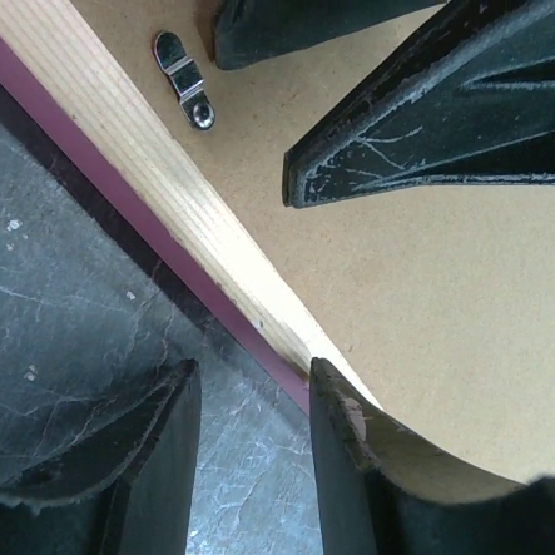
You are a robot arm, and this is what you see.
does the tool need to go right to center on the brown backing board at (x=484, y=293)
yes
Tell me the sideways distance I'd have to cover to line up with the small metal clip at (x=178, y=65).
16 millimeters left
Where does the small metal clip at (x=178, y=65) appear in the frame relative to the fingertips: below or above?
above
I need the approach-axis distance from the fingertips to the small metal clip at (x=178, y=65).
40 millimeters
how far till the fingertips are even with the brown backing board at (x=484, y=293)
61 millimeters
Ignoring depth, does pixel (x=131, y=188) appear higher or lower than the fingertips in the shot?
higher
